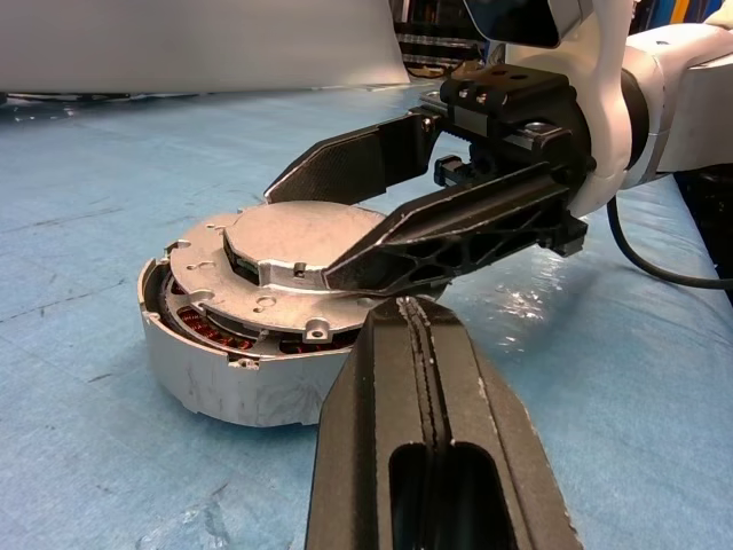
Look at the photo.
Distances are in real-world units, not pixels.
The spot at 687,503 and the spot at 691,391 sit about 2.3 inches from each other.
The real-world distance between the lid at 281,268 and the spot at 416,132 is approximately 3.5 inches.
From the lens, the spot at 455,520 is about 2.5 inches away.
The scene depth at the spot at 541,78 is 5.7 inches.
